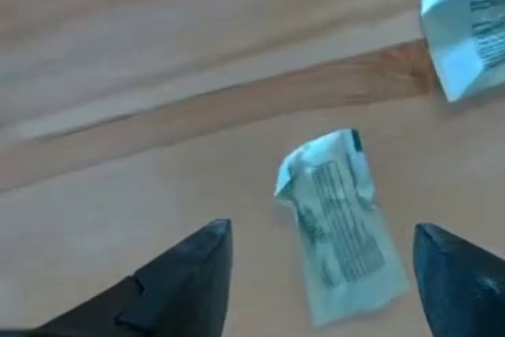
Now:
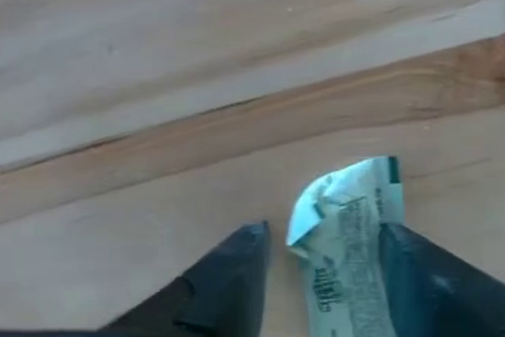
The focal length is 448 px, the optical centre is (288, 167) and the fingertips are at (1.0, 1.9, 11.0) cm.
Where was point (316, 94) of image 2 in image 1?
[282, 83]
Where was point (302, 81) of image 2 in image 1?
[271, 73]
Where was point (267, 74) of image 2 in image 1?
[245, 68]
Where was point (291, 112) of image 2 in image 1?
[263, 96]
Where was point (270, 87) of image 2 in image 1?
[247, 77]
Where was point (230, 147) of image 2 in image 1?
[218, 121]
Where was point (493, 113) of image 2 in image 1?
[412, 98]
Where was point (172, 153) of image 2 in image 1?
[176, 125]
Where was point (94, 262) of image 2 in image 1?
[117, 213]
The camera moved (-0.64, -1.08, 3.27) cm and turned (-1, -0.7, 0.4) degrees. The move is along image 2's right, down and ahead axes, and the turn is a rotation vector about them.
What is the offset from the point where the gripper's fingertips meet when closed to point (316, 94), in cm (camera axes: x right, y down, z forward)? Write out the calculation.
Match in image 1: (282, 83)
Lens distortion: small
Corrected for the turn = (282, 83) rotated by (1, 0.7, -0.4) degrees = (287, 75)
Parallax in x = 287 - 316 = -29 px
Pixels from centre = 287 - 288 = -1 px
Depth = (focal length * move right - pixels from centre * move ahead) / parallax = (448 * (-0.64) - (-1) * 3.27) / (-29) = (-286.72 - (-3.27)) / (-29) = -283.45 / (-29) = 9.8 cm
Right of the camera = (x - centre x) * depth / focal length = (316 - 288) * 9.8 / 448 = 0.6 cm
Down from the camera = (y - centre y) * depth / focal length = (94 - 167) * 9.8 / 448 = -1.6 cm
Offset = (right, down, depth) - fingertips = (0.6, -1.6, 9.8) - (1.0, 1.9, 11.0) = (-0.4, -3.5, -1.2) cm
Between the fingers? no
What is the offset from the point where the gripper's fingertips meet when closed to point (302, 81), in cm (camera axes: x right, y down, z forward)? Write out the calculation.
Match in image 1: (271, 73)
Lens distortion: small
Corrected for the turn = (271, 73) rotated by (1, 0.7, -0.4) degrees = (276, 65)
Parallax in x = 276 - 302 = -26 px
Pixels from centre = 276 - 288 = -12 px
Depth = (focal length * move right - pixels from centre * move ahead) / parallax = (448 * (-0.64) - (-12) * 3.27) / (-26) = (-286.72 - (-39.24)) / (-26) = -247.48 / (-26) = 9.5 cm
Right of the camera = (x - centre x) * depth / focal length = (302 - 288) * 9.5 / 448 = 0.3 cm
Down from the camera = (y - centre y) * depth / focal length = (81 - 167) * 9.5 / 448 = -1.8 cm
Offset = (right, down, depth) - fingertips = (0.3, -1.8, 9.5) - (1.0, 1.9, 11.0) = (-0.7, -3.7, -1.5) cm
Between the fingers? no
